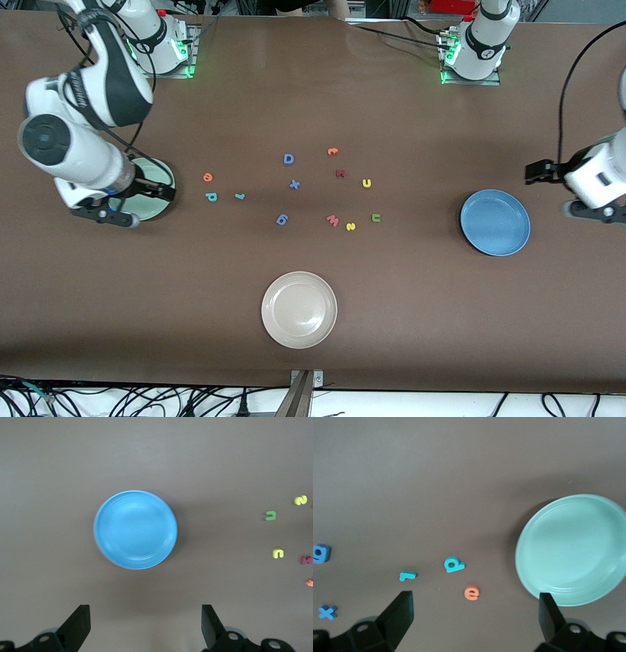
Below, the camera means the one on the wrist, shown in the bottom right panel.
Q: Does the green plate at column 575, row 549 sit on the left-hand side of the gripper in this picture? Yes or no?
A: No.
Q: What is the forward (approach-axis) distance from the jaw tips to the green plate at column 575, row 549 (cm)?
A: 20.9
